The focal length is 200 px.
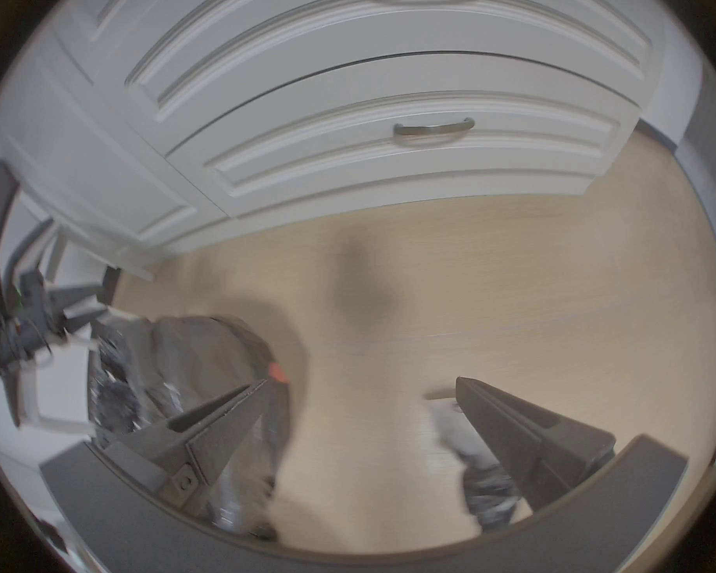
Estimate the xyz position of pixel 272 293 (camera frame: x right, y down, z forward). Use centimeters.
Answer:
(-17.0, 1.4, 38.5)

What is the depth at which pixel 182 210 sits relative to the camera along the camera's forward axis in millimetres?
331

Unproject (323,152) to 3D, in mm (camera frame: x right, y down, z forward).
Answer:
(-50, -193, 257)

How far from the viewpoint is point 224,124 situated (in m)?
0.189

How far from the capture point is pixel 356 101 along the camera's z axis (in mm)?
184

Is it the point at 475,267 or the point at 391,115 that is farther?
the point at 475,267

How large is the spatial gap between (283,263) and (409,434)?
1.242 ft

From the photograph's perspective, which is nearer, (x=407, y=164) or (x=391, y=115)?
(x=391, y=115)

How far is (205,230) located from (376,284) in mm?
436

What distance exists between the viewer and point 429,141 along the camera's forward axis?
237 mm

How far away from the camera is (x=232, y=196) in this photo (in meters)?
0.319

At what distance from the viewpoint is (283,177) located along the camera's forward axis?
0.296m

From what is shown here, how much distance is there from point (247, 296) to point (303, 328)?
15.5 centimetres

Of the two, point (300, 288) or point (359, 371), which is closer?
point (359, 371)

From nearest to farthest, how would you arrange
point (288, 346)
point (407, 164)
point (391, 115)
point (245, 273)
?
point (391, 115), point (407, 164), point (288, 346), point (245, 273)

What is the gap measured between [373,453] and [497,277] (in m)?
0.340

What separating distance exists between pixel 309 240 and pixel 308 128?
220 mm

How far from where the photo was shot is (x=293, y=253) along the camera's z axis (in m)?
0.404

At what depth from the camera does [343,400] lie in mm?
293

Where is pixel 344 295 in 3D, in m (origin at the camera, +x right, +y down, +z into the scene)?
(-0.023, 0.016, 0.349)

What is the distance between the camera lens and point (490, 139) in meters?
0.219

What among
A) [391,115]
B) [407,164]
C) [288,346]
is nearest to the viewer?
[391,115]

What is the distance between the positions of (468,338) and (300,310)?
0.940 feet
